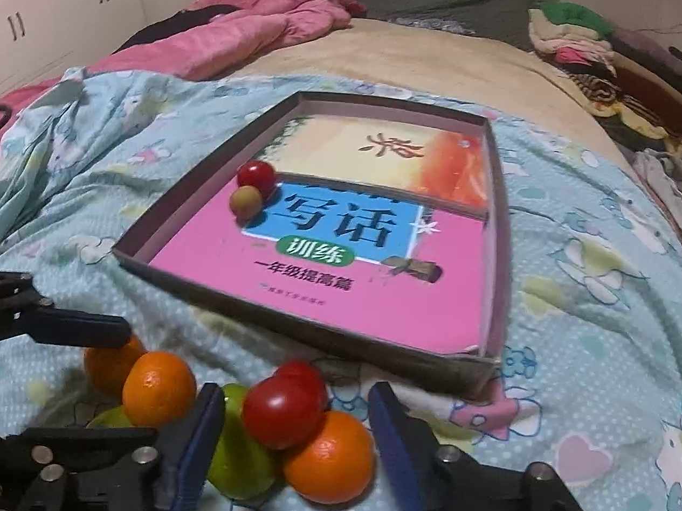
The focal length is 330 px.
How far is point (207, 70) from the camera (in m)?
0.519
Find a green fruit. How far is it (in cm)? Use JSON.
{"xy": [243, 470], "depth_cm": 12.7}
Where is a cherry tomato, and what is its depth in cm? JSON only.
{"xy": [258, 174], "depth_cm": 23.2}
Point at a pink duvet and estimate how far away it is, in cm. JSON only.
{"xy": [216, 47], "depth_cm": 53.0}
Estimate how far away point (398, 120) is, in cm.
30.8
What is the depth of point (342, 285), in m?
0.187
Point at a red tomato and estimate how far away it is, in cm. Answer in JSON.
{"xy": [282, 412], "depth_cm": 11.6}
